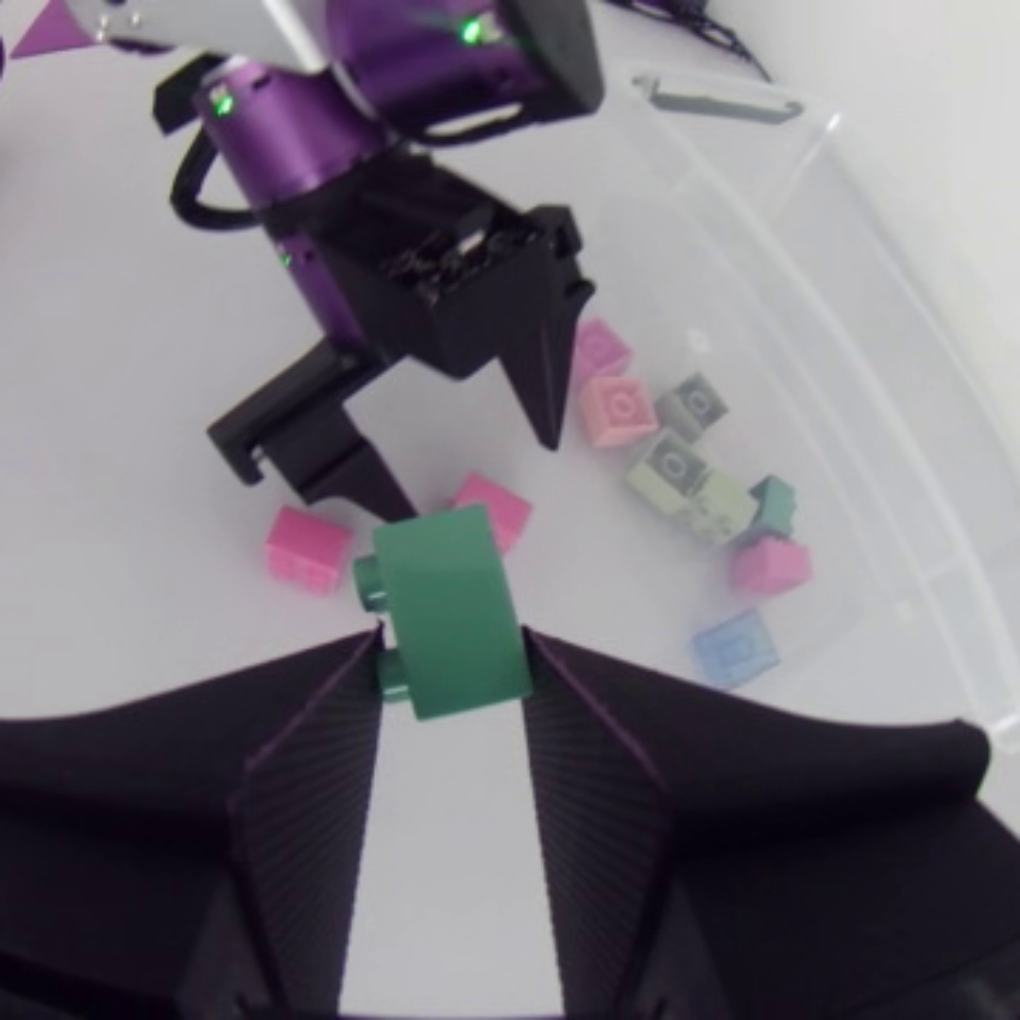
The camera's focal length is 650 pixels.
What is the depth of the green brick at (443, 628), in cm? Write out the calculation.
Real span ≈ 3.1 cm
Edges: (415, 518), (464, 711)
Span in pixels = sqrt((464 - 415)^2 + (711 - 518)^2) = 199 px
Depth = focal length * real span / span in pixels = 650 * 3.1 / 199 = 10.1 cm
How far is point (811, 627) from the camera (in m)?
0.326
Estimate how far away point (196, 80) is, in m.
0.159
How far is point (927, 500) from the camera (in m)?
0.144
